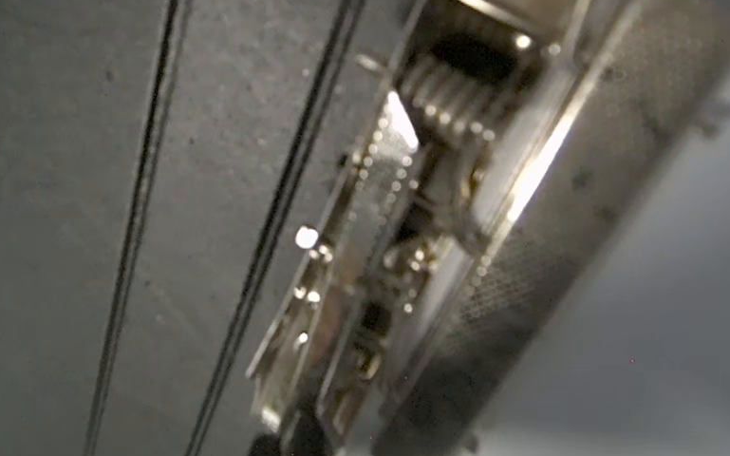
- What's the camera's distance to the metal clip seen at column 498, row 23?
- It's roughly 62 millimeters from the lens.
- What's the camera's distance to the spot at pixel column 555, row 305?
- It's roughly 78 millimeters from the lens.
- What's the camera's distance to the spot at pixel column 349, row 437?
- It's roughly 99 millimeters from the lens.
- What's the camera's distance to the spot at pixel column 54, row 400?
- It's roughly 126 millimeters from the lens.
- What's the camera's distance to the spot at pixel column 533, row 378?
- It's roughly 86 millimeters from the lens.
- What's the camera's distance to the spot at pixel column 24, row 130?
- It's roughly 89 millimeters from the lens.
